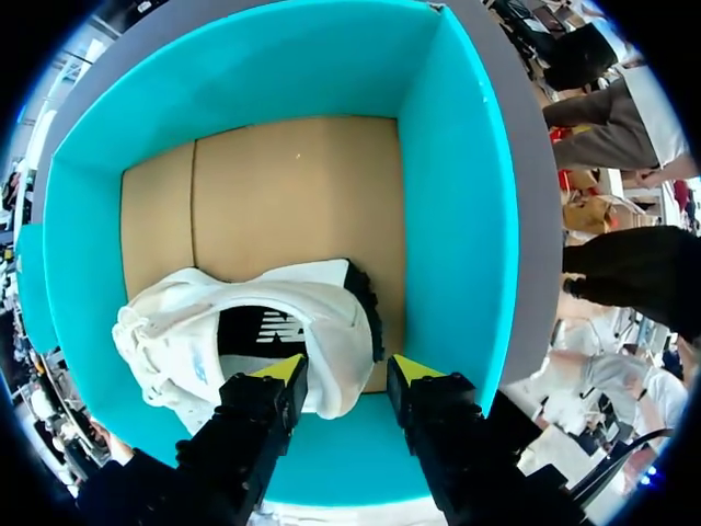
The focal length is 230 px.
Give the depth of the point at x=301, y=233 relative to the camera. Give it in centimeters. approx. 20.1 cm
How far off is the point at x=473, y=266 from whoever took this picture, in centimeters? approx. 9.4 cm
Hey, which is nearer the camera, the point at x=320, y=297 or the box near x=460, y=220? the box near x=460, y=220
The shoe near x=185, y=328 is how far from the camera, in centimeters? approx. 10.4 cm
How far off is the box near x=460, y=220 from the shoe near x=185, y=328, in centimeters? approx. 15.8 cm
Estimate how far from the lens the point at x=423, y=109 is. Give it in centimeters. approx. 12.3 cm
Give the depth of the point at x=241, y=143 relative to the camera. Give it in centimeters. approx. 18.7 cm
